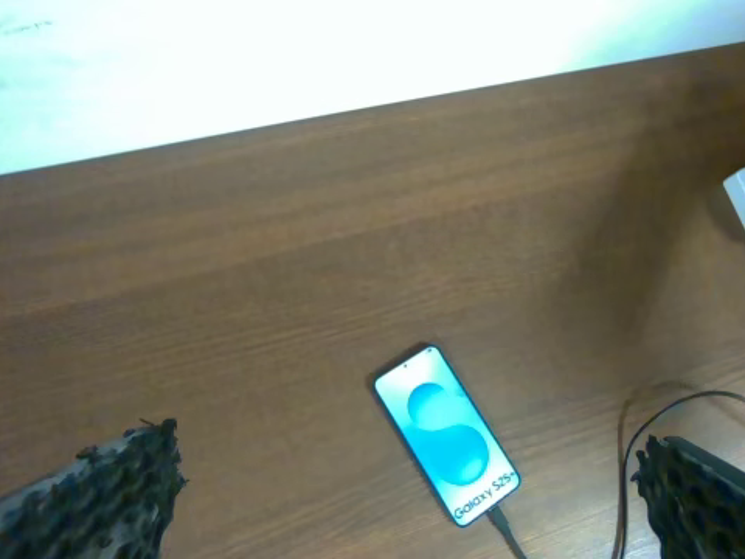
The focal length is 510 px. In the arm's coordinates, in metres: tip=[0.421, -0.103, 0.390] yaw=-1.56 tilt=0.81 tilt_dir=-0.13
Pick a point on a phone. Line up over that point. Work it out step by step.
Phone: at (455, 447)
Going straight down, the gripper lands at: (354, 457)
Gap right in the picture ≈ 0.095 m
Gap up in the picture ≈ 0.010 m
Picture right, in the arm's axes = (cos(yaw), sin(yaw)) = (cos(-1.56), sin(-1.56)) = (0.011, -1.000)
Picture up, in the arm's axes = (-sin(yaw), cos(yaw)) = (1.000, 0.011)
Move = gap right × picture right + gap up × picture up = 0.095 × (0.011, -1.000) + 0.010 × (1.000, 0.011) = (0.011, -0.095) m
Target = tip + move = (0.421, -0.103) + (0.011, -0.095) = (0.432, -0.198) m
Length of the move = √(0.011² + (-0.095)²) = 0.096 m
Lined up before moving (within 0.02 m)? 0.096 ≥ 0.02, so no
